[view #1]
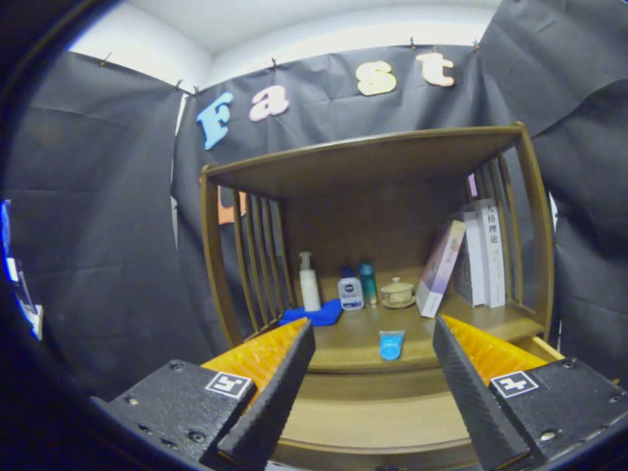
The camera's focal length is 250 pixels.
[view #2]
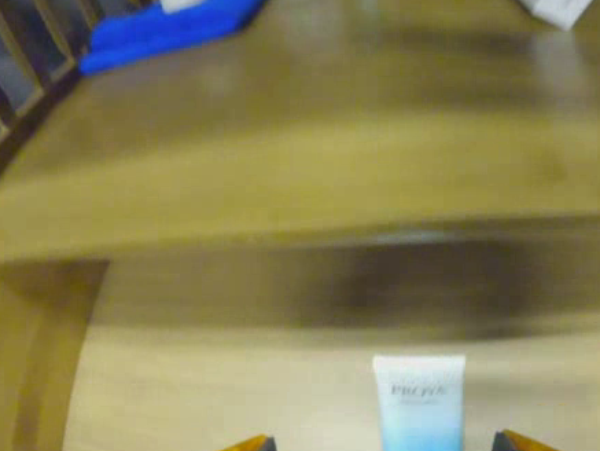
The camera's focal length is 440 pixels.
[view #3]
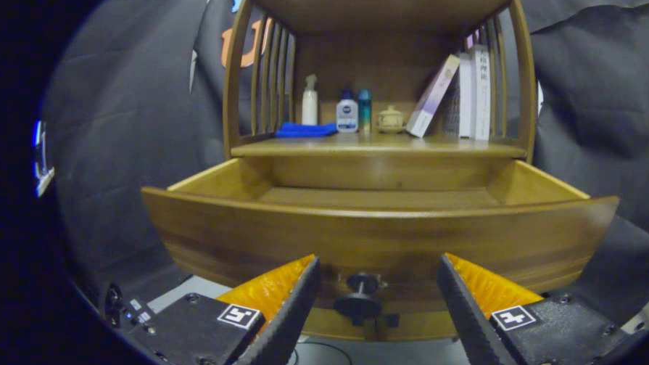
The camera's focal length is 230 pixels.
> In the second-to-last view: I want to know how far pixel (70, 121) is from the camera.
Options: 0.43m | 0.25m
0.25m
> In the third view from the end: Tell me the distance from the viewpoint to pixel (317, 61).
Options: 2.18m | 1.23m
1.23m
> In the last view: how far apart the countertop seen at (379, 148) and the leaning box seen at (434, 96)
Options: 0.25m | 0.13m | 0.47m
0.25m
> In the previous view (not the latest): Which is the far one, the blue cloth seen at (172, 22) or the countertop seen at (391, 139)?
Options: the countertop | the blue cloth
the blue cloth
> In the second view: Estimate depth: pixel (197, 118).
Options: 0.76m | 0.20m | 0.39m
0.20m
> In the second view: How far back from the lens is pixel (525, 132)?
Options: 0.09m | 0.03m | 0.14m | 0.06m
0.14m
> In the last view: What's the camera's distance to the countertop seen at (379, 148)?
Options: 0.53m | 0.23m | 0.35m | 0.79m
0.35m
